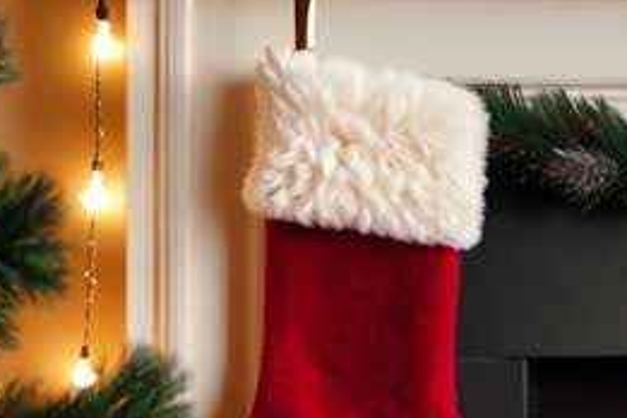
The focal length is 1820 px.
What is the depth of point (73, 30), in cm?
163.6
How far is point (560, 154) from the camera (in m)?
1.56
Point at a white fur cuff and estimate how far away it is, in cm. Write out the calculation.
Position in the image: (368, 150)
Opposite edges: (260, 118), (484, 186)
Apparent span = √((484 - 260)² + (186 - 118)²) = 234 px
True span ≈ 19.5 cm
Distance from the camera = focal length · true span / apparent span = 1820 · 19.5 / 234 = 151.7 cm
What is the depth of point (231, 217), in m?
1.58
